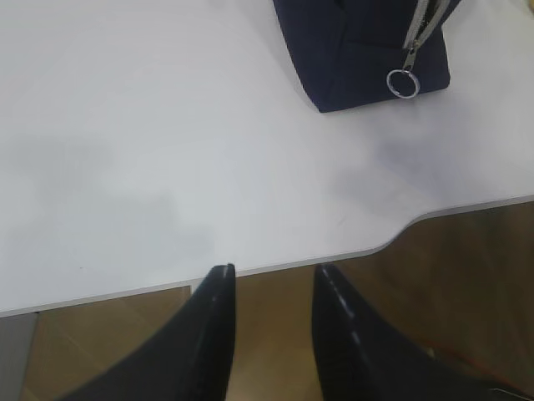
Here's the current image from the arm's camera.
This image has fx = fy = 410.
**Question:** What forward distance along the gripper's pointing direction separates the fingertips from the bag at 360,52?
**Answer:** The bag at 360,52 is 0.268 metres ahead.

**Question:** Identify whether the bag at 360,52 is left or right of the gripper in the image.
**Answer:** Right, judging by the image.

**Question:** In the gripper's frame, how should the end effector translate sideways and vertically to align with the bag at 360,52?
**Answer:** It's 0.075 metres right and 0.057 metres up in the gripper's frame.

